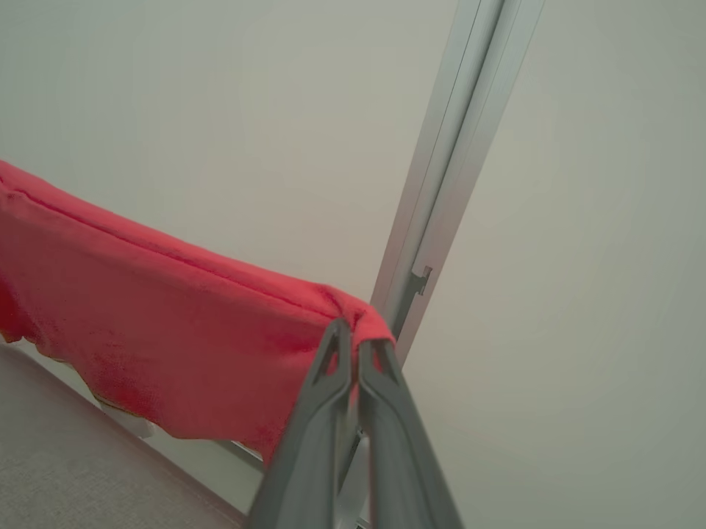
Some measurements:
the spot at column 695, row 92 distance from lens ... 0.280 metres
viewer distance to the spot at column 648, row 417 ... 0.327 metres
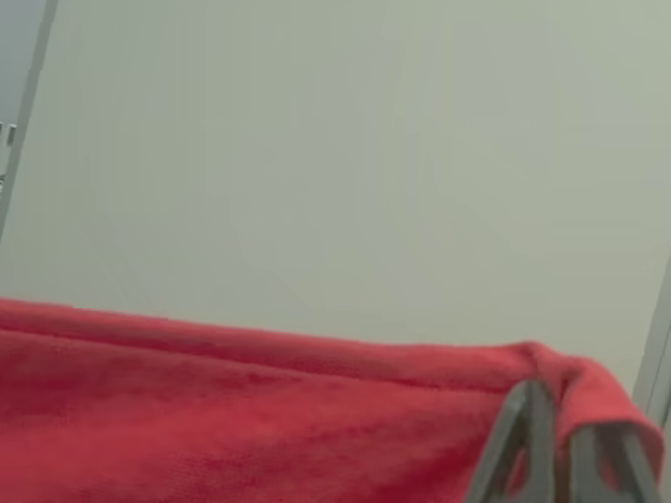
the spot at column 20, row 226 distance from lens ... 1.208 metres
viewer distance to the spot at column 275, row 11 ... 1.000 metres
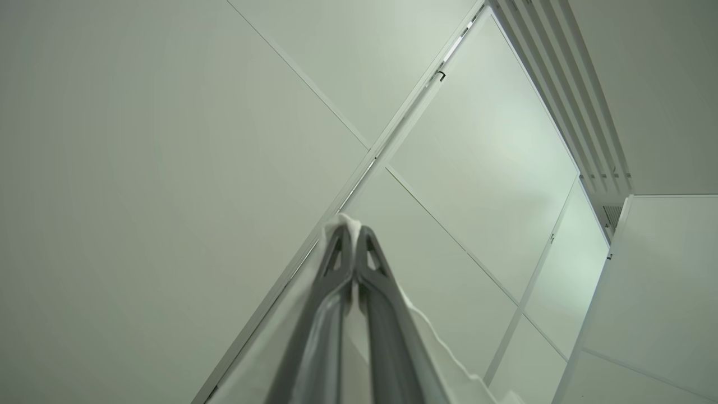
the spot at column 406, row 114 distance from lens ... 0.888 metres
viewer distance to the spot at column 308, row 83 ... 0.723 metres
